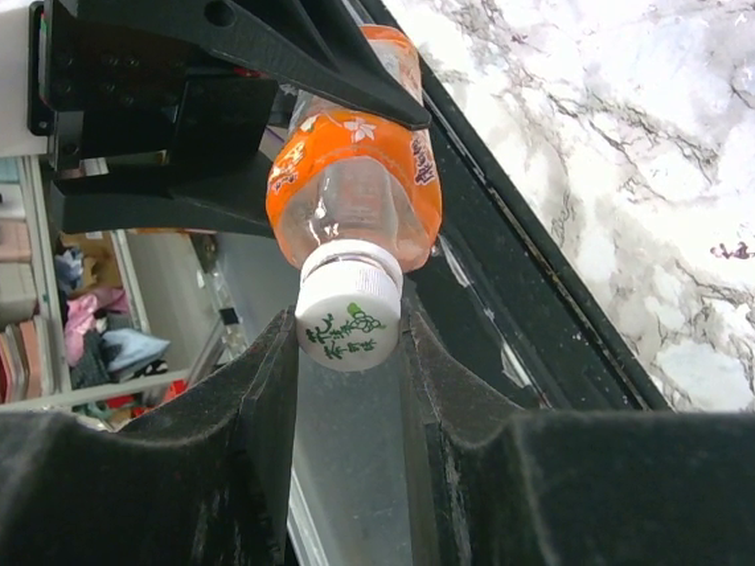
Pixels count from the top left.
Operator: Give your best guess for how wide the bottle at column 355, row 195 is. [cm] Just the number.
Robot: 5.7
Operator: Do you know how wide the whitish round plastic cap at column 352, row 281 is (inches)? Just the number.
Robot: 1.0
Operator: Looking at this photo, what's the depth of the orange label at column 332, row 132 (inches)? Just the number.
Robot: 6.8
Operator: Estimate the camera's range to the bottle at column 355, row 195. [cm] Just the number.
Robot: 16.2
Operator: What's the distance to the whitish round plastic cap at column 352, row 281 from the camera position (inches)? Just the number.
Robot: 5.2
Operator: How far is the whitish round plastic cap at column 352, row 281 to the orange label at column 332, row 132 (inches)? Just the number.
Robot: 2.4
